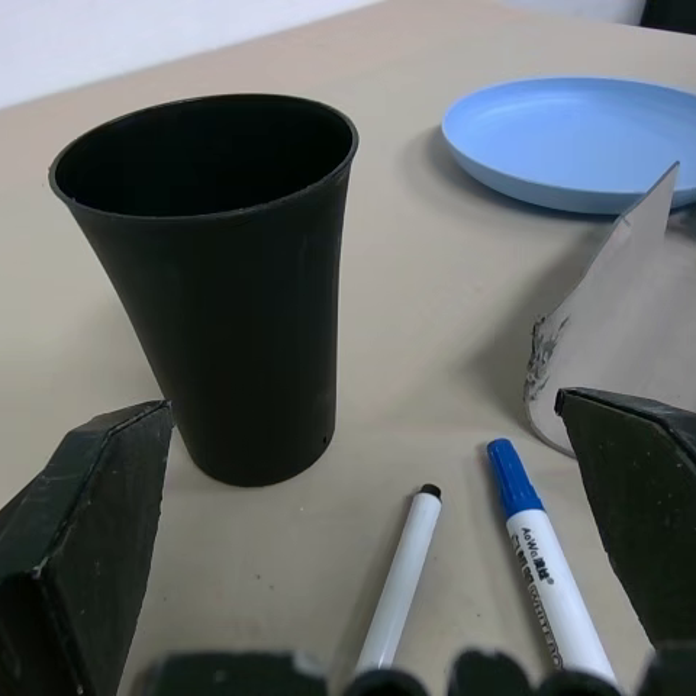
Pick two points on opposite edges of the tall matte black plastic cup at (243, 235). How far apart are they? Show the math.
Actual span ≈ 11.9 cm
Edges: (174, 101), (336, 413)
Apparent span = √((336 - 174)² + (413 - 101)²) = 352 px
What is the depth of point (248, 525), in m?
0.191
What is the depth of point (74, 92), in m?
0.546
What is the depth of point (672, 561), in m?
0.072
